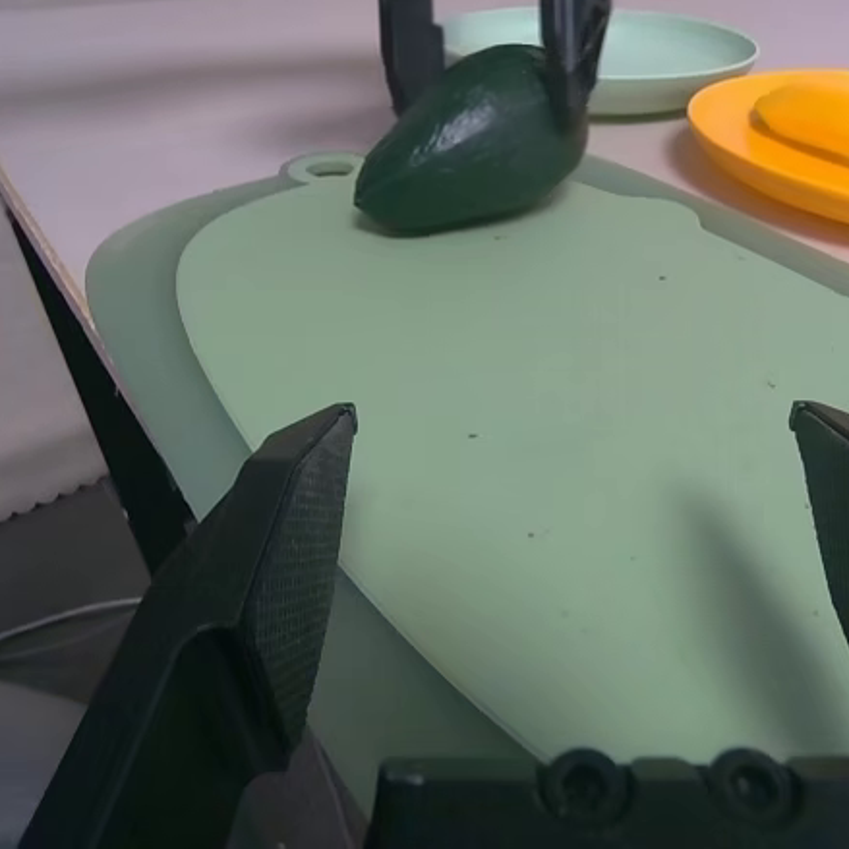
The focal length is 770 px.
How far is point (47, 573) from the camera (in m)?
1.03
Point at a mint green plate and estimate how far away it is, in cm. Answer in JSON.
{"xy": [662, 57], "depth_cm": 46.4}
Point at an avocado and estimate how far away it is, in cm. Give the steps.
Pixel: (476, 151)
Opposite edges: (397, 232), (545, 85)
Size in pixels = √((545 − 397)² + (232 − 85)²) = 209 px
Physical size ≈ 7.5 cm
Distance from the camera = focal length × physical size / size in pixels = 770 × 7.5 / 209 = 27.6 cm
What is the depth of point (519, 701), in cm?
13.4
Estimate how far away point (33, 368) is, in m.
1.03
